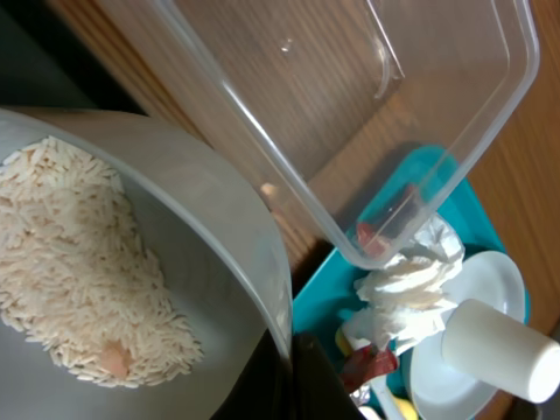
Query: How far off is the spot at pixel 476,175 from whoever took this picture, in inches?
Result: 14.8 inches
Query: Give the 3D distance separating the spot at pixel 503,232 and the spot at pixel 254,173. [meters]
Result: 0.316 meters
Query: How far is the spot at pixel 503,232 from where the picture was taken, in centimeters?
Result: 41.6 centimeters
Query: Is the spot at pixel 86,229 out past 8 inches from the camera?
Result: no
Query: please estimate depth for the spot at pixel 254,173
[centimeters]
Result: 25.6 centimeters
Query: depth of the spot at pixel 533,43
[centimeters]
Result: 22.3 centimeters
